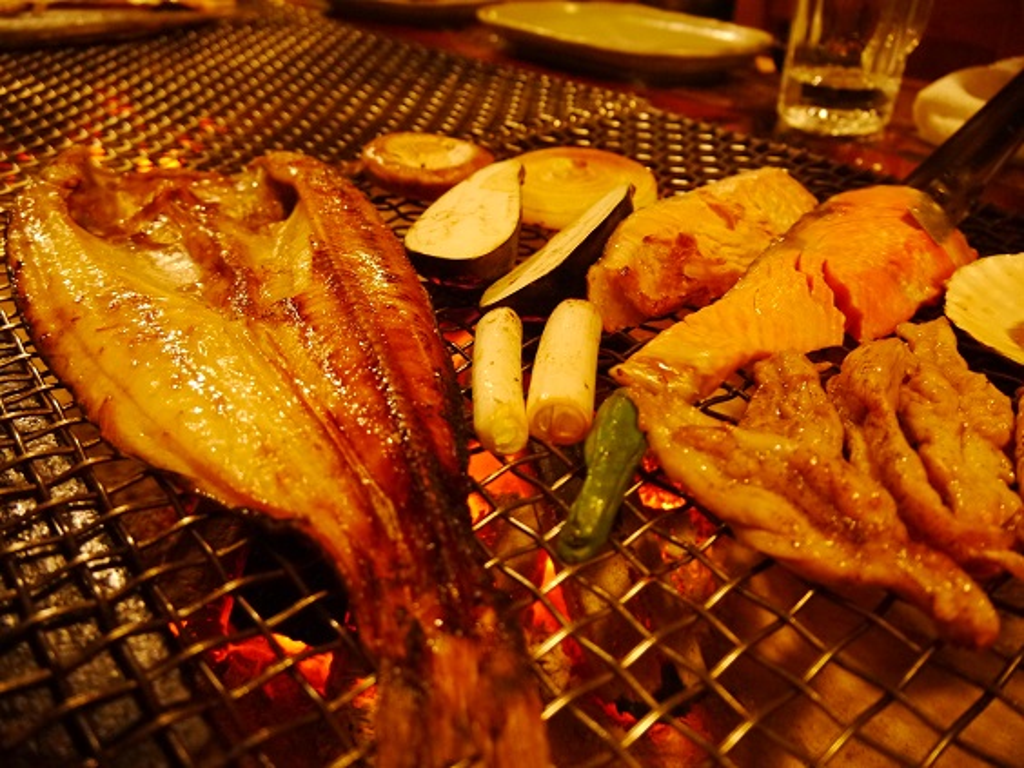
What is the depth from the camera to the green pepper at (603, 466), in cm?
20.9
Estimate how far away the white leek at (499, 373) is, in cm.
24.5
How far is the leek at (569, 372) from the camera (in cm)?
24.6
